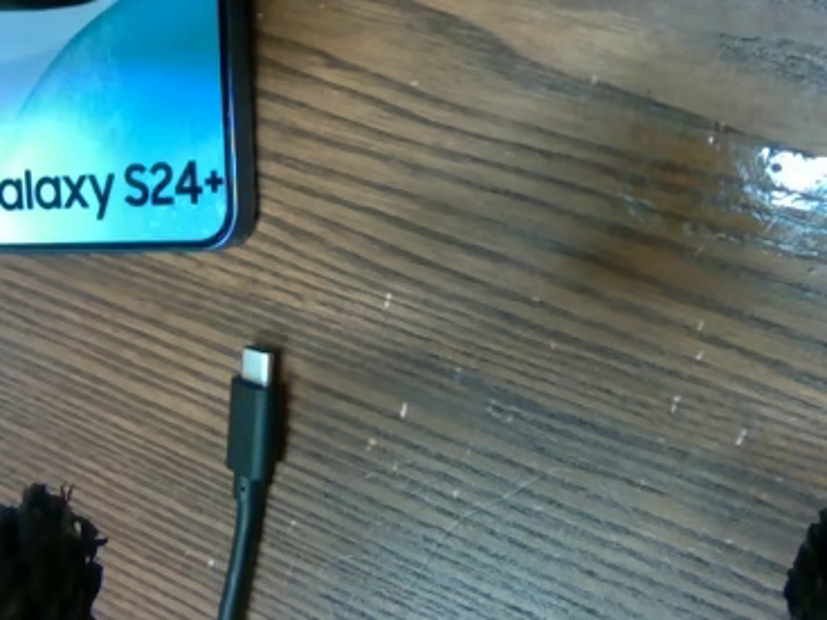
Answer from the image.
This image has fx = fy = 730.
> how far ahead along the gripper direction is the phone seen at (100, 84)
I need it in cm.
8.4 cm
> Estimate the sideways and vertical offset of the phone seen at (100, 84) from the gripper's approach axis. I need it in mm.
left by 77 mm, up by 43 mm
